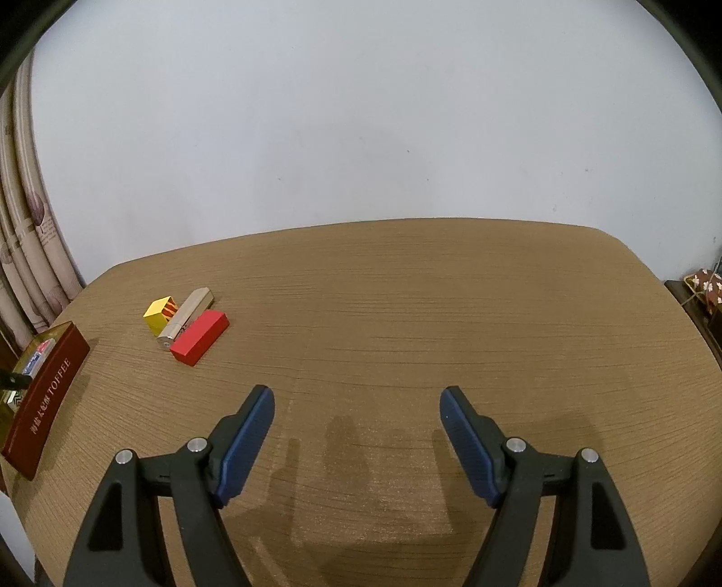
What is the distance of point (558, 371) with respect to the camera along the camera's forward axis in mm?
188

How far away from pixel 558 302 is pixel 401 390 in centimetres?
20.4

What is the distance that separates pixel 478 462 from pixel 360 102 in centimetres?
44.8

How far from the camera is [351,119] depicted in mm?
353

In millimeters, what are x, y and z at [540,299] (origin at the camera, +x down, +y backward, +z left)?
(-14, -254, -196)

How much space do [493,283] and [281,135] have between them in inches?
15.29

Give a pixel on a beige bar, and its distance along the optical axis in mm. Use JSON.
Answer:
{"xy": [187, 316], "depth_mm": 281}

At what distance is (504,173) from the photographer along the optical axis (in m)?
0.369

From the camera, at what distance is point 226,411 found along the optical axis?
0.661 feet

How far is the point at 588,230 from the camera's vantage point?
36.6cm

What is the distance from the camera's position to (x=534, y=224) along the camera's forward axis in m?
0.389

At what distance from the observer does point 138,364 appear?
0.248m

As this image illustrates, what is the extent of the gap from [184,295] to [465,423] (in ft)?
1.326

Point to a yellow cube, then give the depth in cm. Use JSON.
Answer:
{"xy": [158, 314], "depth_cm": 27.2}

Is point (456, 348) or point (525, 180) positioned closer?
point (456, 348)

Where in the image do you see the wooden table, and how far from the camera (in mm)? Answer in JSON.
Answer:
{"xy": [451, 316], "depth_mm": 255}

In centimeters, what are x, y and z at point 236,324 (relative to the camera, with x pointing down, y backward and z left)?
(1.3, -28.8, 13.5)

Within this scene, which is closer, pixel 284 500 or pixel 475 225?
pixel 284 500

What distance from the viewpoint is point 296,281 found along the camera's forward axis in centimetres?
33.6

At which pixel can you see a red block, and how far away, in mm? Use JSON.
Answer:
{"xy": [200, 336], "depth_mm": 255}

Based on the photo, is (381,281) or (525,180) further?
(525,180)
